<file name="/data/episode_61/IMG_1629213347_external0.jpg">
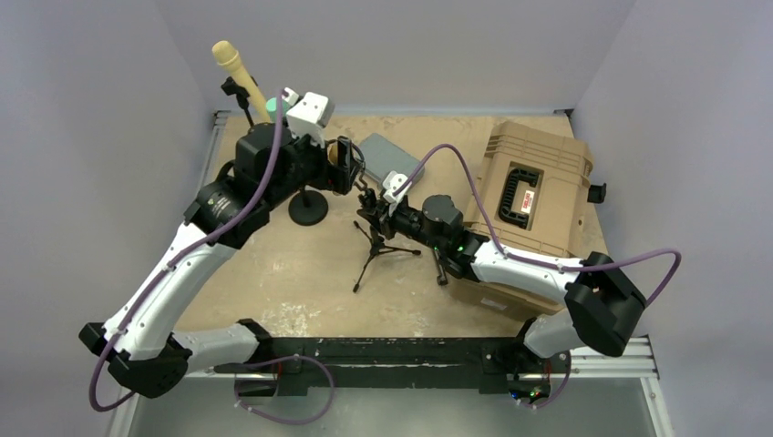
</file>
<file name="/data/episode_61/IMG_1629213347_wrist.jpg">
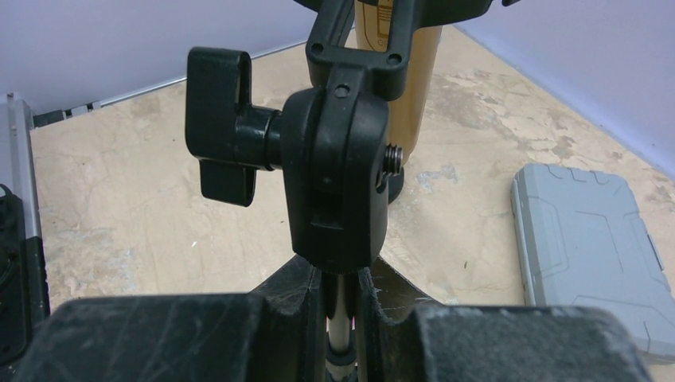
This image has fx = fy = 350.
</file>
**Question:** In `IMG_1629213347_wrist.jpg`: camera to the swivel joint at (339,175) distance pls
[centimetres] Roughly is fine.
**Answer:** 7 centimeters.

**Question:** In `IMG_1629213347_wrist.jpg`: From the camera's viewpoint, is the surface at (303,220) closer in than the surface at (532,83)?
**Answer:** Yes.

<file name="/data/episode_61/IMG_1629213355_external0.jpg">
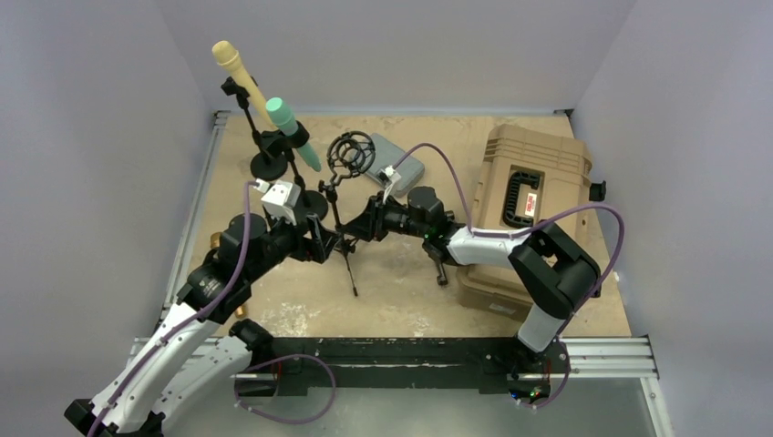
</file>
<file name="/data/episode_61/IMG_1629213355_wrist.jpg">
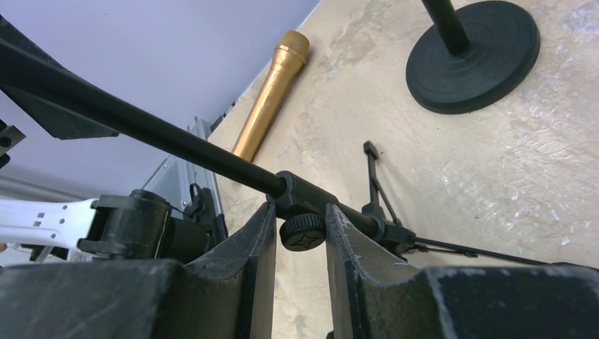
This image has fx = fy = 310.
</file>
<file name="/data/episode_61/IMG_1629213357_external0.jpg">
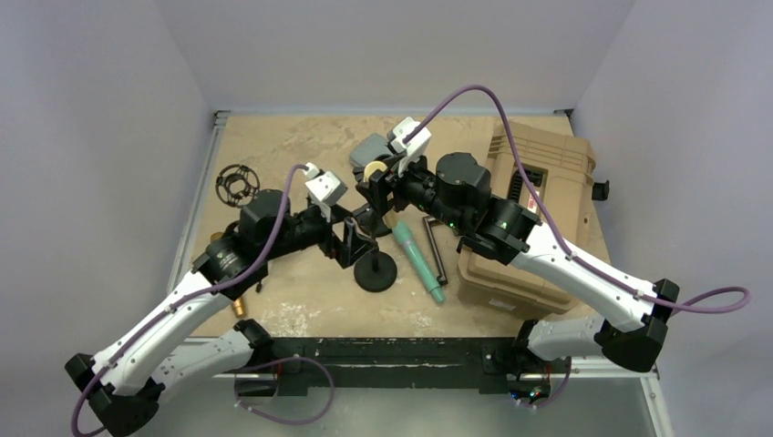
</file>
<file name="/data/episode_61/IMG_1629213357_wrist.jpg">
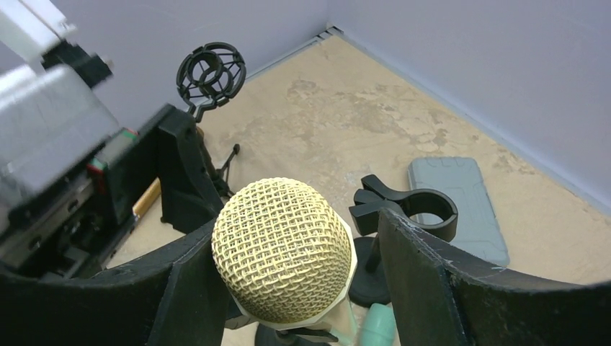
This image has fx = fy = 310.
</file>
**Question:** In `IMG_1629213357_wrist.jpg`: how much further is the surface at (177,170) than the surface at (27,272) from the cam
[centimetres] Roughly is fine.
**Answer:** 5 centimeters.

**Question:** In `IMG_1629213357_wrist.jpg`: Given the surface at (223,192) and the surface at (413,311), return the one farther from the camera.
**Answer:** The surface at (223,192).

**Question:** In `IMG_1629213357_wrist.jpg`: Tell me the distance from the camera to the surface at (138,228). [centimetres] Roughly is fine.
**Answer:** 54 centimeters.

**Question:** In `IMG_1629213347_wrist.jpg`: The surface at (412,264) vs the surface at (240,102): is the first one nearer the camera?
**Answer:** No.

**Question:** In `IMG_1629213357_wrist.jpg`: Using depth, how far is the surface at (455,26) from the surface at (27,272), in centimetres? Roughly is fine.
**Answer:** 70 centimeters.

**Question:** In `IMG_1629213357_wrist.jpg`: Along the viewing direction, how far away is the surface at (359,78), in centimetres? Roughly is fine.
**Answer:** 73 centimeters.

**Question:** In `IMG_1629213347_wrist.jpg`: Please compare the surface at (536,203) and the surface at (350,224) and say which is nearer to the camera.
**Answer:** The surface at (350,224).

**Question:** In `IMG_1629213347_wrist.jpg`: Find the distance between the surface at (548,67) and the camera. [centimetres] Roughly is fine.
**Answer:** 56 centimeters.

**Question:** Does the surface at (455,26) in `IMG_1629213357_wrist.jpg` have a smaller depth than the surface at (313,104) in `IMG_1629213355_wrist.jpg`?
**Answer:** No.

